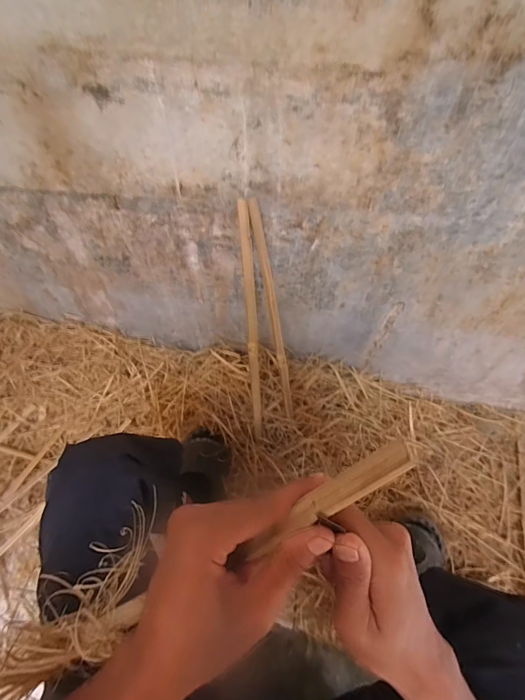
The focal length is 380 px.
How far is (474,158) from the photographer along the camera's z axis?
50.8 cm

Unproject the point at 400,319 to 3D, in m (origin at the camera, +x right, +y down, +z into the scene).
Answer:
(0.294, -0.065, 0.805)

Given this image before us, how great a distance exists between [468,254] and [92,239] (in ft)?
2.263

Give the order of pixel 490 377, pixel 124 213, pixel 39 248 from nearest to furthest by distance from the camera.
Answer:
pixel 124 213 → pixel 39 248 → pixel 490 377

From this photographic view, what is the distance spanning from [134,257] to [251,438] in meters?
0.472

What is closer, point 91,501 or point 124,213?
point 91,501

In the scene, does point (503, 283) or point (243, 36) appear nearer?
point (243, 36)

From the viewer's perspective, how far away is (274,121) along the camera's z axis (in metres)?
0.507

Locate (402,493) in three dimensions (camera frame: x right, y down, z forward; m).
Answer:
(0.327, 0.335, 0.875)

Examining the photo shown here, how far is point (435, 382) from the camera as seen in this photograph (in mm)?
978

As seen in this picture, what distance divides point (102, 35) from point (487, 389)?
1046mm

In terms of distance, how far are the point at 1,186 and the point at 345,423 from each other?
2.753ft

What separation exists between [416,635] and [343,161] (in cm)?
54.1

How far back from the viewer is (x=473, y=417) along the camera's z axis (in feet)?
3.339

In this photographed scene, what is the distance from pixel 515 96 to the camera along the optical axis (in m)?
0.443

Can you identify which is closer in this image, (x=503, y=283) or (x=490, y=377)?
(x=503, y=283)

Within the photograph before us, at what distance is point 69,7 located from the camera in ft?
1.402

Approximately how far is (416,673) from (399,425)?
737mm

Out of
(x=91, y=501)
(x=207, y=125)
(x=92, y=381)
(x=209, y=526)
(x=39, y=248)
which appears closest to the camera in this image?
(x=209, y=526)

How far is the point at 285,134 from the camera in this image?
0.519 meters

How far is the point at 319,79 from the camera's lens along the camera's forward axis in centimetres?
45.8

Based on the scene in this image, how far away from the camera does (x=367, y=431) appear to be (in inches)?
35.93

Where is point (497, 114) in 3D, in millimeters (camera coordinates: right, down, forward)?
(289, -289, 462)
